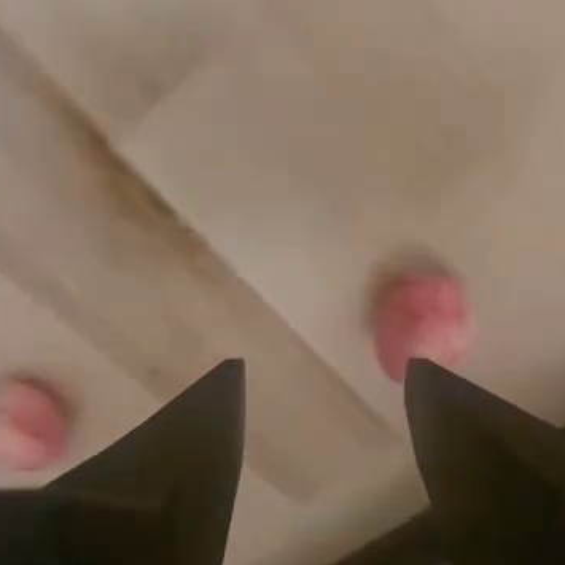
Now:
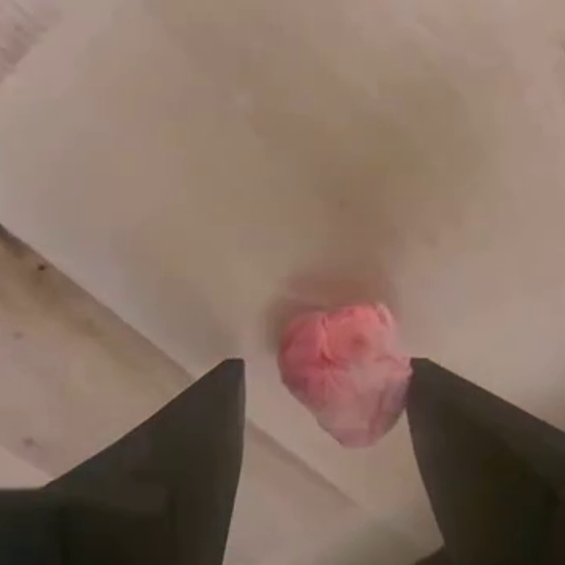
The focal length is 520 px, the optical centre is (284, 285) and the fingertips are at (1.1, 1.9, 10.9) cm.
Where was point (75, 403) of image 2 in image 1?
[193, 341]
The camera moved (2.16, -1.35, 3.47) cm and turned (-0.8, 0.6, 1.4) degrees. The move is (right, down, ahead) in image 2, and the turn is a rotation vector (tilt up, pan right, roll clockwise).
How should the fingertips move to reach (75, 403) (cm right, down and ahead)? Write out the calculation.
In image 1: (193, 341)
Lens distortion: small
Without the rotation = (193, 341) rotated by (0.8, -0.6, -1.4) degrees = (189, 336)
Shift in x = 189 - 75 = 114 px
Pixels from centre = 189 - 284 = -95 px
Depth = (focal length * move right - pixels from centre * move ahead) / shift = (520 * 2.16 - (-95) * 3.47) / 114 = (1123.2 - (-329.65)) / 114 = 1452.85 / 114 = 12.7 cm
Right of the camera = (x - centre x) * depth / focal length = (75 - 284) * 12.7 / 520 = -5.1 cm
Down from the camera = (y - centre y) * depth / focal length = (403 - 285) * 12.7 / 520 = 2.9 cm
Offset = (right, down, depth) - fingertips = (-5.1, 2.9, 12.7) - (1.1, 1.9, 10.9) = (-6.2, 1.0, 1.8) cm
Between the fingers? no
